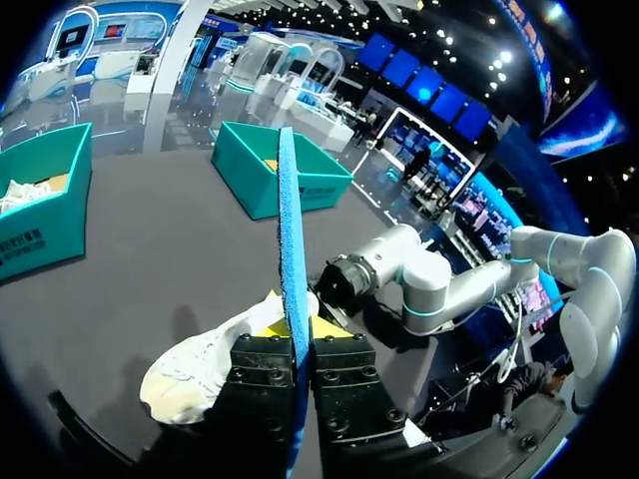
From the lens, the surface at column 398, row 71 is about 437.2 centimeters away.
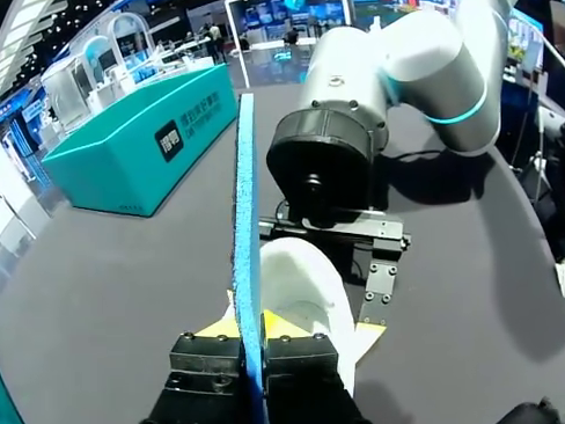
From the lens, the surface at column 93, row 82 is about 366.1 centimeters away.
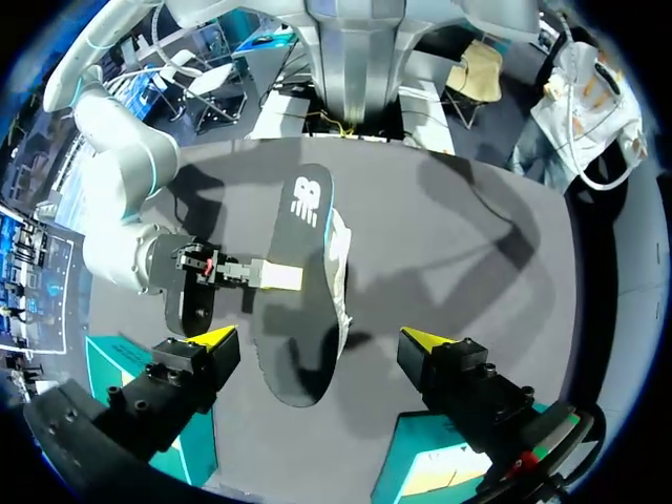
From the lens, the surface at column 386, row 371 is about 37.5 centimeters away.
